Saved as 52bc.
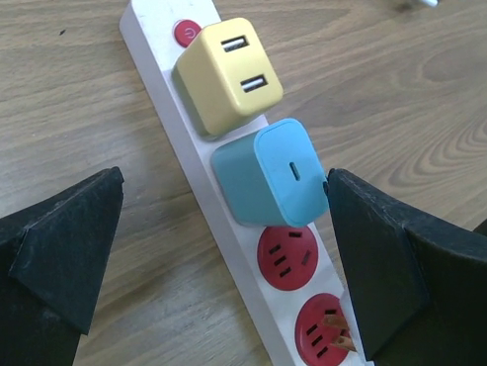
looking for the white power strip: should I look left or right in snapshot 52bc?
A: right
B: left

B

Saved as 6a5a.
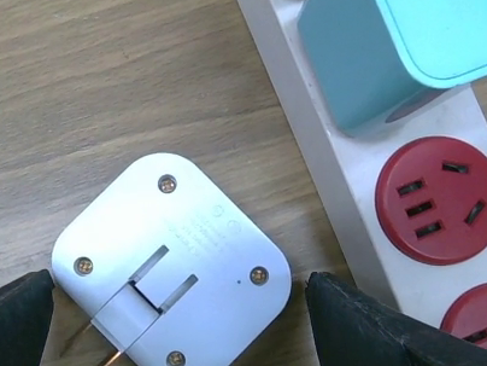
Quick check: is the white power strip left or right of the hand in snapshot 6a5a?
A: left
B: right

B

